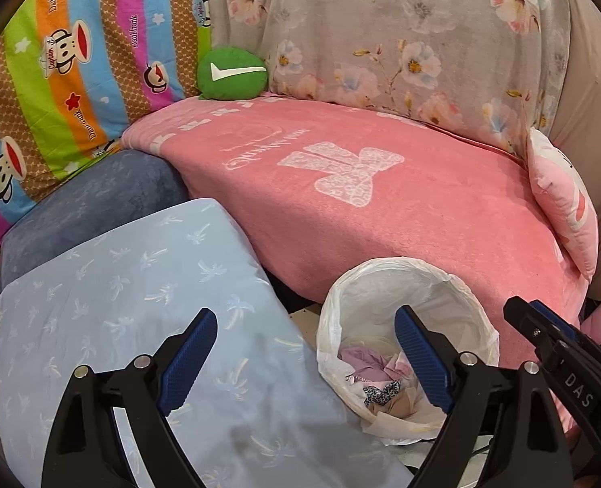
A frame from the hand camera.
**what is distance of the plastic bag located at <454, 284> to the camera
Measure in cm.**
31.5 centimeters.

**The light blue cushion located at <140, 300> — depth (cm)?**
30.8 centimeters.

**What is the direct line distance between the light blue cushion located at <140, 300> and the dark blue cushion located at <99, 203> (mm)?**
443 millimeters.

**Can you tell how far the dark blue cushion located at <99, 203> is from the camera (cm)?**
52.7 centimeters.

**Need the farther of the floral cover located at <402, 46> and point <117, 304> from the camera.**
The floral cover located at <402, 46>.

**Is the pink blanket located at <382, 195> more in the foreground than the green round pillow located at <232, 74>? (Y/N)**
Y.

